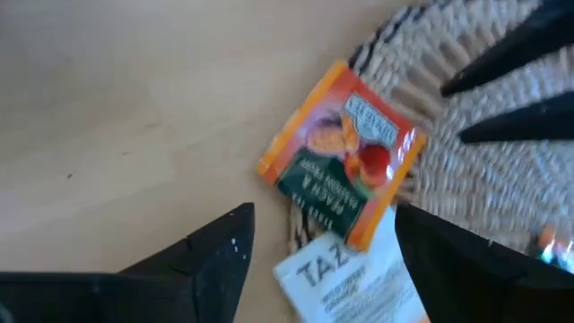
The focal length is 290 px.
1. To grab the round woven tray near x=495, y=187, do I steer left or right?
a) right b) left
a) right
